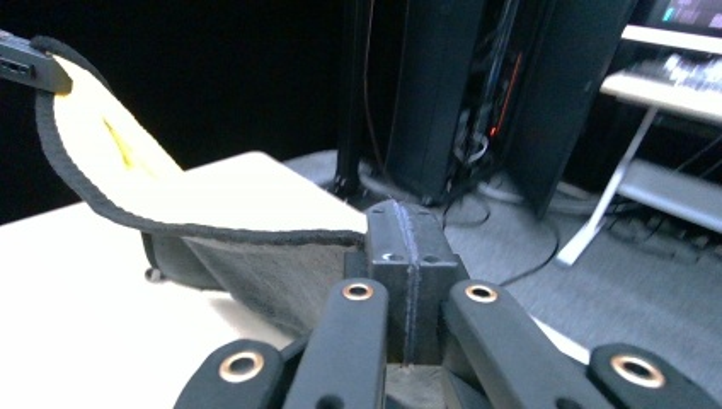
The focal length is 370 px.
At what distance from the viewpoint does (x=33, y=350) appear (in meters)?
0.350

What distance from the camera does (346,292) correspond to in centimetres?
7.0

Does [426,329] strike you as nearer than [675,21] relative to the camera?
Yes

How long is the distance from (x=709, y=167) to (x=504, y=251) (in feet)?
3.225

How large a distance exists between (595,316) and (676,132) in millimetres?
998

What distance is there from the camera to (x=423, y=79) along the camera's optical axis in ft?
5.100

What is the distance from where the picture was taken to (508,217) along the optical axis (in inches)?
74.28

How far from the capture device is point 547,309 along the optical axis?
1.368 metres

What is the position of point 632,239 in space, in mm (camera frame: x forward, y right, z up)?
(1791, 1327, -172)

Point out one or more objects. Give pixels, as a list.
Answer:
- dark cloth (257, 275)

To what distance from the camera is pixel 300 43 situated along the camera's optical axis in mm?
1425

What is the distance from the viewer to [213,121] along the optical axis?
1.317 metres

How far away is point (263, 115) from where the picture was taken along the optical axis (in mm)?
1452

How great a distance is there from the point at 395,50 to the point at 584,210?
1301 mm

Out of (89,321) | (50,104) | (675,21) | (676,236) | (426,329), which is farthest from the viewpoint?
(676,236)

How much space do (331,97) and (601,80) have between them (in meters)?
1.049

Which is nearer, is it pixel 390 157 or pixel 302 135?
pixel 302 135

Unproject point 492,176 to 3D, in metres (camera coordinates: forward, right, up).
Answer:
(2.103, 0.754, 0.158)
